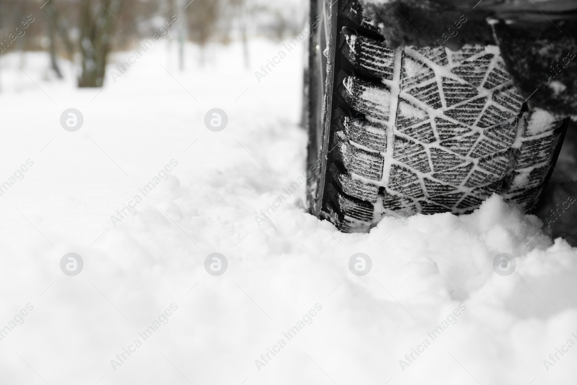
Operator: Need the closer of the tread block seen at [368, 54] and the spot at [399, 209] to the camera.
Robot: the tread block seen at [368, 54]
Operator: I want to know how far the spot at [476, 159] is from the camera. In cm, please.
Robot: 38.3 centimeters
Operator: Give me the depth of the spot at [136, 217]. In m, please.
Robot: 0.410 meters
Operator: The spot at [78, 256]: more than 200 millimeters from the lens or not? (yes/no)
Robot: yes
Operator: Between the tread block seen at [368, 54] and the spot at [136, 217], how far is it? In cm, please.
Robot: 26.3 centimeters
